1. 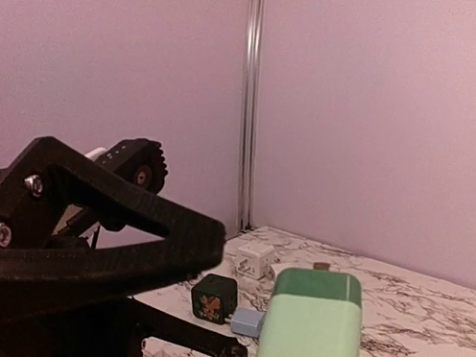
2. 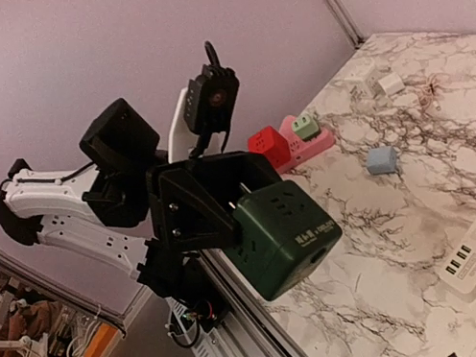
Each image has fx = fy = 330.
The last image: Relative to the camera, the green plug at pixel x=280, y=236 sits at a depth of 0.197 meters.
